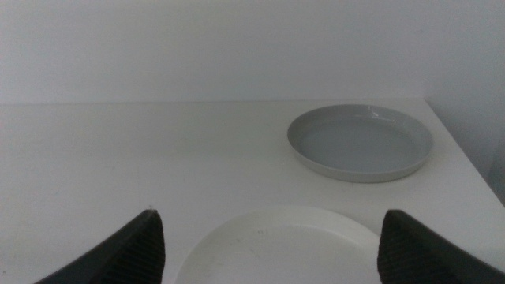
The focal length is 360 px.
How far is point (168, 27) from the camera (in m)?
0.591
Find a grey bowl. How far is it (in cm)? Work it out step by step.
Pixel: (359, 142)
Opposite edges: (289, 143), (432, 143)
Span in the image = 432 - 289 = 143 px
True span ~ 18.3 cm
Depth = focal length * true span / span in the image = 360 * 18.3 / 143 = 46.1 cm
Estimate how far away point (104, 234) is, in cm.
36.1
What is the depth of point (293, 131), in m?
0.507
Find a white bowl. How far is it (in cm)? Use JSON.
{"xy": [275, 246], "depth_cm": 33.9}
